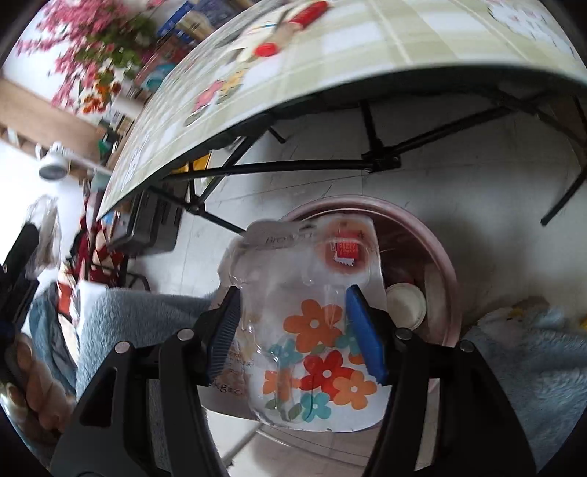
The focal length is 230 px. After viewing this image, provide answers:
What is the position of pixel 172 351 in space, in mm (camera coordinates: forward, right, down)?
(60, -40, 39)

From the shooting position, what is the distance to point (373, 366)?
0.223 feet

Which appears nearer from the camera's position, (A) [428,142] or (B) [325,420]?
(B) [325,420]

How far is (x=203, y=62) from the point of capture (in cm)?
26.0

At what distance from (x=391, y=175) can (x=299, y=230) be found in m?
0.499

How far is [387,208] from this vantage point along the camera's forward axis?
218 mm

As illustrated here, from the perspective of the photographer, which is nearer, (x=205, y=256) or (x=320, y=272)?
(x=320, y=272)

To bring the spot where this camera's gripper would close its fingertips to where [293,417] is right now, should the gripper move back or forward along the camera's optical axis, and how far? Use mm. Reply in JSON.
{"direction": "back", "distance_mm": 40}

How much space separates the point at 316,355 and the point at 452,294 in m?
0.136

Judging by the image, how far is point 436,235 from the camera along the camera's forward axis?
0.460m

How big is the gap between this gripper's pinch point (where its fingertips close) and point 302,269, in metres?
0.027

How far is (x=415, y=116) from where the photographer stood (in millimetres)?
558

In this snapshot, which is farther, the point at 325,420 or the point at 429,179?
the point at 429,179

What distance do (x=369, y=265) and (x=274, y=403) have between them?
10.6 centimetres

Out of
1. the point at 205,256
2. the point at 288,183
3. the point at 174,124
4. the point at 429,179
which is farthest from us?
the point at 205,256

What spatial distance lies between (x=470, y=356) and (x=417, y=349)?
0.074ft

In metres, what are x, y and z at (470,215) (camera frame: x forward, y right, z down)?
(0.420, 0.426, -0.047)

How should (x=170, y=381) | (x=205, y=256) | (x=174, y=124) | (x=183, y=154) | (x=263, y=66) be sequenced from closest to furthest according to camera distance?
(x=170, y=381)
(x=263, y=66)
(x=183, y=154)
(x=174, y=124)
(x=205, y=256)

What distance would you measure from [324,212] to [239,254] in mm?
128

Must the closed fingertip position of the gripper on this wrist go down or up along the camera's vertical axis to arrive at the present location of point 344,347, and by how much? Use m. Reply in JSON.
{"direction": "down", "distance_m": 0.026}

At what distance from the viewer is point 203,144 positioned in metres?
0.137

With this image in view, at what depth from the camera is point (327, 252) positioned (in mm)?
158

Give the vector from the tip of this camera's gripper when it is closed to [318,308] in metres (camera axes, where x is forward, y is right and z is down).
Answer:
(0.003, 0.014, 0.008)

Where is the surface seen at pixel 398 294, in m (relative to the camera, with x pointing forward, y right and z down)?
(0.359, 0.185, 0.104)

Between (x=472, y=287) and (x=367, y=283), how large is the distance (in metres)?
0.438

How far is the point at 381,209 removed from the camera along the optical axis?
22.2 centimetres

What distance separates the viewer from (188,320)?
305 mm
